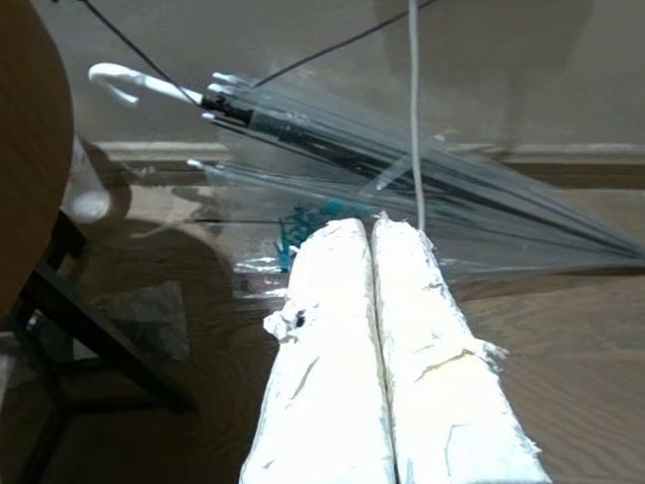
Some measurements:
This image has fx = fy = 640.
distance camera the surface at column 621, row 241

74.8 centimeters

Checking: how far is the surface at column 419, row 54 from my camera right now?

65.9 centimeters

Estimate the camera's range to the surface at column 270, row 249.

77.3 centimeters

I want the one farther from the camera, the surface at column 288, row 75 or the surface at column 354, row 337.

The surface at column 288, row 75

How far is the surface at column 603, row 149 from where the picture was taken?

78.8 centimeters

